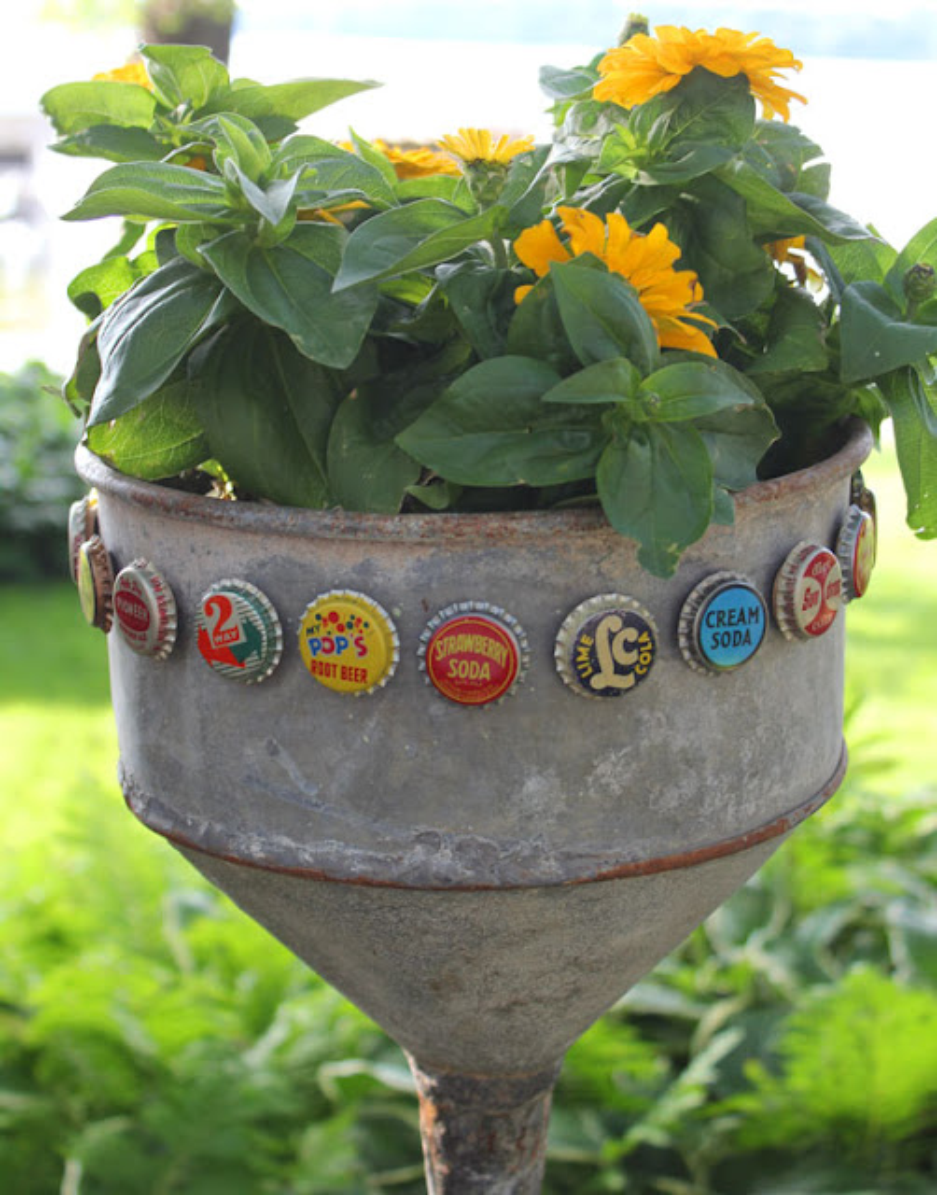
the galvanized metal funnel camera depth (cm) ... 66.3
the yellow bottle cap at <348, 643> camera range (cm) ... 65.3
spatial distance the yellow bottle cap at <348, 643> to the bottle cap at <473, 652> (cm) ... 3.8
